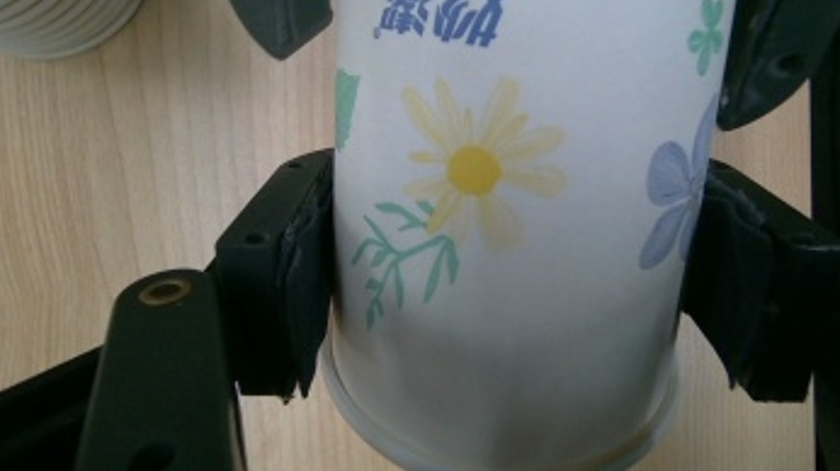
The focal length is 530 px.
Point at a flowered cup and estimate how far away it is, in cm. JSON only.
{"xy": [535, 8], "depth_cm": 5.1}
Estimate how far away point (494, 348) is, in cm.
6.2
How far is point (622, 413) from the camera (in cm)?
7.1
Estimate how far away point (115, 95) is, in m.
0.18
